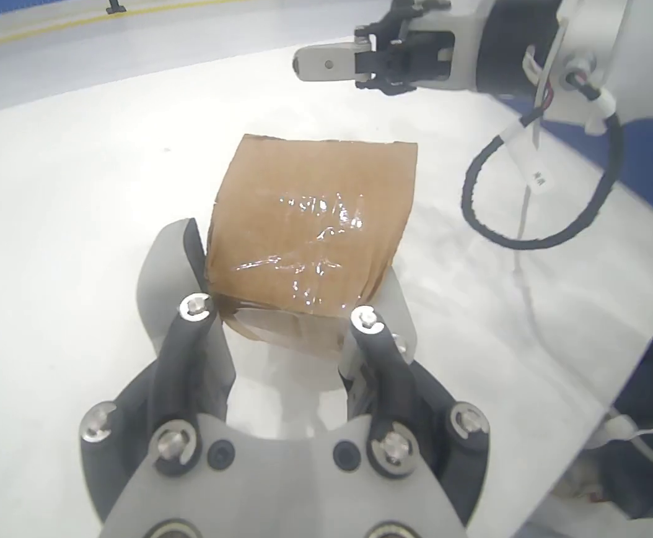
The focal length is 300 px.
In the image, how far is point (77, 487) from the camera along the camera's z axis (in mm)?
145

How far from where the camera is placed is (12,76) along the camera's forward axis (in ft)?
4.468

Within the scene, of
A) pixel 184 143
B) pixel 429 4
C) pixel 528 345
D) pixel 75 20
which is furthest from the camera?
pixel 75 20

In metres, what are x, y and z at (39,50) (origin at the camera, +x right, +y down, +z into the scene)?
(-1.884, -1.448, 1.536)

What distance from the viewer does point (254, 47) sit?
1888mm

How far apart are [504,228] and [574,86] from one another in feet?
0.661

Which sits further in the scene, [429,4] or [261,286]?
[429,4]

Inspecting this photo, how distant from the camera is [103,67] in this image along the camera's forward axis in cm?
152.1

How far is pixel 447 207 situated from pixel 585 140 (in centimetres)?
34.2

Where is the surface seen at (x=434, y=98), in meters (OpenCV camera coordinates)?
(0.161, -0.254, 0.443)

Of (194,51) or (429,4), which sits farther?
(194,51)

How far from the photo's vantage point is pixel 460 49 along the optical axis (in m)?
0.164

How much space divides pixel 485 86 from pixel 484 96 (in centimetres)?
37.3

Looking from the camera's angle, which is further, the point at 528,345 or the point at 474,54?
the point at 528,345

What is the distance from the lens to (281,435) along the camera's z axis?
180mm

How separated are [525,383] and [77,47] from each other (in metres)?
2.727

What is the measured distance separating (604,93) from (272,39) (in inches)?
98.20

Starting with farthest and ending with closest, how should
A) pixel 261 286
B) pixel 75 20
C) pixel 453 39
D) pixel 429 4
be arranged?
pixel 75 20
pixel 429 4
pixel 453 39
pixel 261 286

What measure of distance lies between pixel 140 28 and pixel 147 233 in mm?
2659

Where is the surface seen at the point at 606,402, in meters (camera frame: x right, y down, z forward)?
(0.209, 0.099, 0.235)

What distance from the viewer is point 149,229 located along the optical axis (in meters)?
0.238

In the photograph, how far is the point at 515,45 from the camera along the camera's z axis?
6.04 inches

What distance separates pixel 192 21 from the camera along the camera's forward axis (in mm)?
2000
